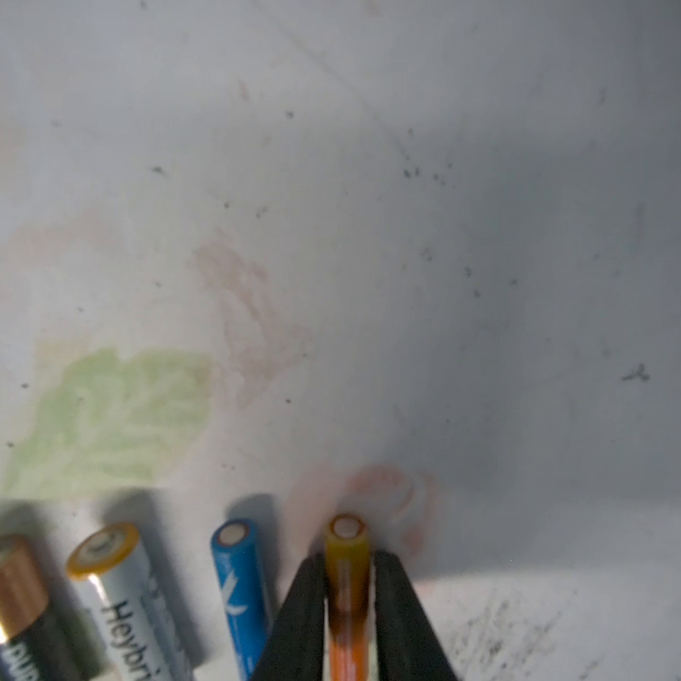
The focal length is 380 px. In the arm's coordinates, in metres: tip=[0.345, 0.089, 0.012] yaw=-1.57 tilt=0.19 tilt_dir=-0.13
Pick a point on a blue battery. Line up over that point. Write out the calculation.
Blue battery: pixel (234, 542)
Where the gripper would land: (339, 567)
Error right in the image: about -0.024 m
Error up in the image: about 0.013 m
Image right, in the arm's axes = (cos(yaw), sin(yaw)) = (cos(-1.57), sin(-1.57)) = (0.001, -1.000)
Image up, in the arm's axes = (-sin(yaw), cos(yaw)) = (1.000, 0.001)
Move = error right * image right + error up * image up = -0.024 * (0.001, -1.000) + 0.013 * (1.000, 0.001) = (0.013, 0.024) m
Target = tip + move = (0.345, 0.089) + (0.013, 0.024) = (0.358, 0.113) m
Distance to move = sqrt(0.013^2 + 0.024^2) = 0.027 m
Lined up already (within 0.02 m)? 0.027 >= 0.02, so no
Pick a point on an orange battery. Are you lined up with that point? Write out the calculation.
Orange battery: pixel (348, 533)
Where the gripper would land: (339, 567)
Error right in the image: about 0.001 m
Error up in the image: about 0.014 m
Image right, in the arm's axes = (cos(yaw), sin(yaw)) = (cos(-1.57), sin(-1.57)) = (0.001, -1.000)
Image up, in the arm's axes = (-sin(yaw), cos(yaw)) = (1.000, 0.001)
Move = error right * image right + error up * image up = 0.001 * (0.001, -1.000) + 0.014 * (1.000, 0.001) = (0.014, -0.001) m
Target = tip + move = (0.345, 0.089) + (0.014, -0.001) = (0.359, 0.088) m
Distance to move = sqrt(0.014^2 + (-0.001)^2) = 0.014 m
Lined up (within 0.02 m)? 0.014 < 0.02, so yes
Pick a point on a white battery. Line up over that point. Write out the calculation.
White battery: pixel (109, 571)
Where the gripper would land: (339, 567)
Error right in the image: about -0.048 m
Error up in the image: about 0.011 m
Image right, in the arm's axes = (cos(yaw), sin(yaw)) = (cos(-1.57), sin(-1.57)) = (0.001, -1.000)
Image up, in the arm's axes = (-sin(yaw), cos(yaw)) = (1.000, 0.001)
Move = error right * image right + error up * image up = -0.048 * (0.001, -1.000) + 0.011 * (1.000, 0.001) = (0.011, 0.048) m
Target = tip + move = (0.345, 0.089) + (0.011, 0.048) = (0.356, 0.137) m
Distance to move = sqrt(0.011^2 + 0.048^2) = 0.049 m
Lined up already (within 0.02 m)? 0.049 >= 0.02, so no
